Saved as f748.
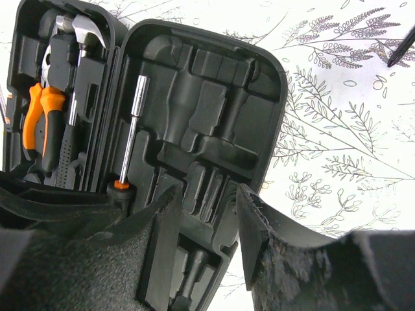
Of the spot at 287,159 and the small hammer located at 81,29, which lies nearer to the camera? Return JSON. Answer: {"estimate": "spot at 287,159"}
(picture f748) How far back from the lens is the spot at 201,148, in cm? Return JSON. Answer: {"estimate_cm": 20.2}
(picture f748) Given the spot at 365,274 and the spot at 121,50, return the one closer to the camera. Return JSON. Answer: {"estimate": "spot at 365,274"}
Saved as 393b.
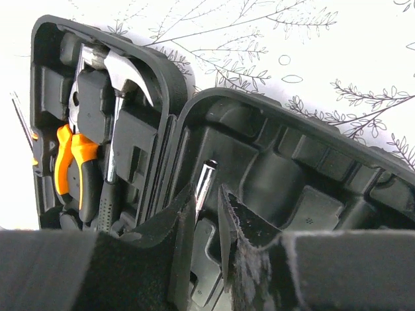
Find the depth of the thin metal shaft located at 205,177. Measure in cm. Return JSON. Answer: {"estimate_cm": 15.9}
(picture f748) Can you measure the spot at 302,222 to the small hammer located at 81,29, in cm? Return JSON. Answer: {"estimate_cm": 25.8}
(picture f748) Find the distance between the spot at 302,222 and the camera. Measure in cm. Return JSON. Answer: {"estimate_cm": 19.7}
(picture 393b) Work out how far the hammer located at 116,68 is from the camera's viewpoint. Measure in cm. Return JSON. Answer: {"estimate_cm": 16.8}
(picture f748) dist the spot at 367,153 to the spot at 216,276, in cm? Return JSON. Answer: {"estimate_cm": 14.5}
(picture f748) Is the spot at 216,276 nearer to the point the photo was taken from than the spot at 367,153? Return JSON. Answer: {"estimate": false}
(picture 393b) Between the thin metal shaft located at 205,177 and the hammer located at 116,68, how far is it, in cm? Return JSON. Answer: {"estimate_cm": 9.1}
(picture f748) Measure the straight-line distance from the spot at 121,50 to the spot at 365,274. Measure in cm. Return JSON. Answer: {"estimate_cm": 22.5}
